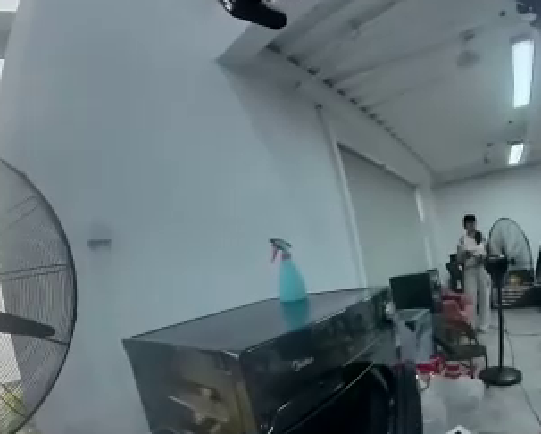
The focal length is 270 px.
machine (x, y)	[247, 367]
